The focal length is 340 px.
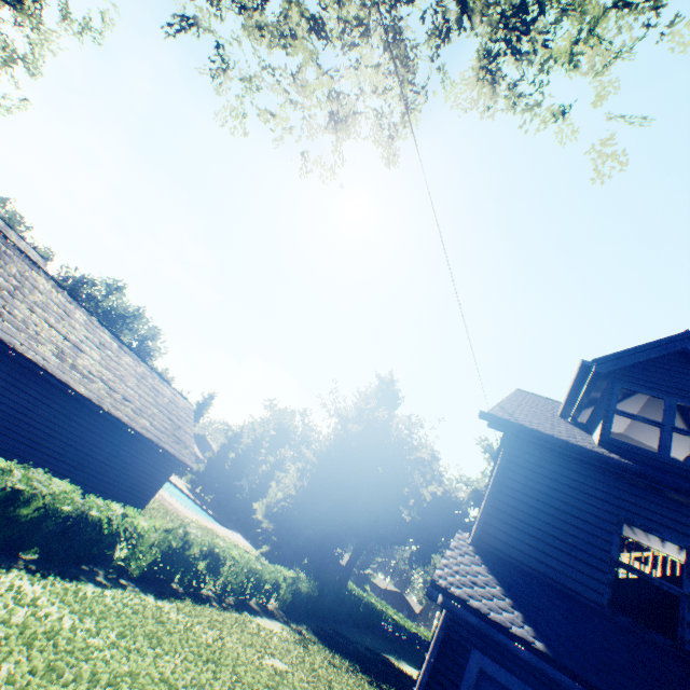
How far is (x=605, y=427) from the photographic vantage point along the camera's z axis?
7.28 meters

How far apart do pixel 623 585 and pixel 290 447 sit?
69.4m

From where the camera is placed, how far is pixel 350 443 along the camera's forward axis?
3628 cm

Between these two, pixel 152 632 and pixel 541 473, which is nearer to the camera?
pixel 541 473

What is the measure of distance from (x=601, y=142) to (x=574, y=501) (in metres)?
7.50

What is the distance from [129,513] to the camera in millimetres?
10906

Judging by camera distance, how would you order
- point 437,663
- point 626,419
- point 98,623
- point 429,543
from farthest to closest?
point 429,543
point 626,419
point 98,623
point 437,663

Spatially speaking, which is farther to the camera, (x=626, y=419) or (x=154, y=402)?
(x=154, y=402)

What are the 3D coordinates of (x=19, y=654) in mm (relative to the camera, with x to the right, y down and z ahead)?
(-4799, 4576, 5094)

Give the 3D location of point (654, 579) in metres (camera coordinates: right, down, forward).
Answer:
(4.91, 3.71, 5.46)

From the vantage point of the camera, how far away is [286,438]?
7450 cm

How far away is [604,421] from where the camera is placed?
7.36 metres

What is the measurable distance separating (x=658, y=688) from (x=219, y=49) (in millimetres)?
12261

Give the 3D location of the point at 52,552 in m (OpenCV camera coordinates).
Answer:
(-7.35, 5.21, 8.66)

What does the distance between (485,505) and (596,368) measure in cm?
396

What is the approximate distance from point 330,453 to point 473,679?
111ft

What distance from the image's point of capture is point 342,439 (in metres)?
36.6

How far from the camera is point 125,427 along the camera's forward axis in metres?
12.2

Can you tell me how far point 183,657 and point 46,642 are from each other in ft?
9.90

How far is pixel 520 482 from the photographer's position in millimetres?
6820

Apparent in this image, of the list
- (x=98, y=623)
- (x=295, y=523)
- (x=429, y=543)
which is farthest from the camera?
(x=429, y=543)

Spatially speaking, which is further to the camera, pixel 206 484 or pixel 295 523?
pixel 206 484

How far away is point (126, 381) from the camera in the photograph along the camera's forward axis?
530 inches
